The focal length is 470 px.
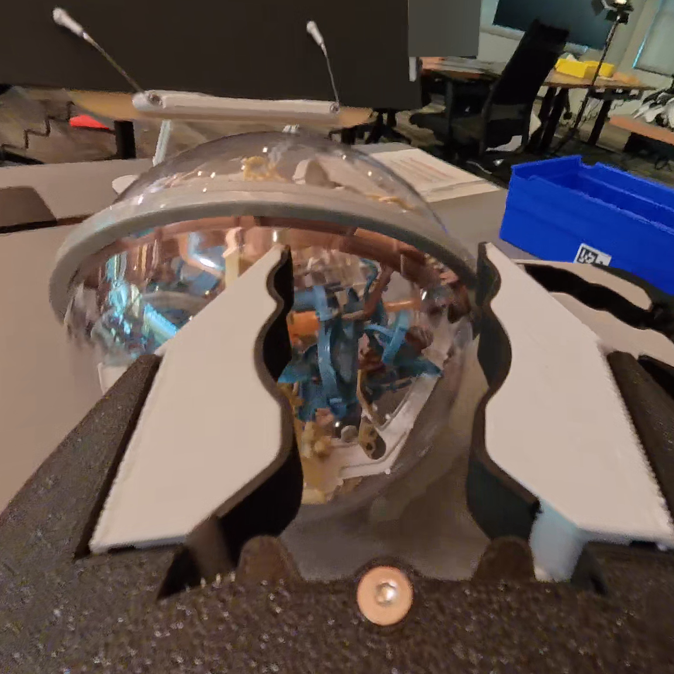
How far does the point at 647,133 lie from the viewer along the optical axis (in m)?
1.462

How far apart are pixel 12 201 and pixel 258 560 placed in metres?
0.613

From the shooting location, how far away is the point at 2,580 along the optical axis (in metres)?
0.065

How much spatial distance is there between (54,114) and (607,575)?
3.613m

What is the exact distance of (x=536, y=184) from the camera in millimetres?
563

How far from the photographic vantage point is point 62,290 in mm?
189

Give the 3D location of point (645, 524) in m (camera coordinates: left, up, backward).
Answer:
(-0.042, -0.025, -0.061)

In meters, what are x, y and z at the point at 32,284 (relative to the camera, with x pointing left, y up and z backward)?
(0.254, 0.049, -0.434)

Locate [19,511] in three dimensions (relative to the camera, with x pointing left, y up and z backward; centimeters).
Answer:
(4.2, -2.3, -7.2)

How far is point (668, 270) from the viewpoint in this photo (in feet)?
1.592

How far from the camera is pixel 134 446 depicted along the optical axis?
0.259ft

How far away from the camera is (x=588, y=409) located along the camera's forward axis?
3.01 inches

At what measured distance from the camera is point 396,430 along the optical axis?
19.2cm

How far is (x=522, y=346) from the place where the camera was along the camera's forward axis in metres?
0.091
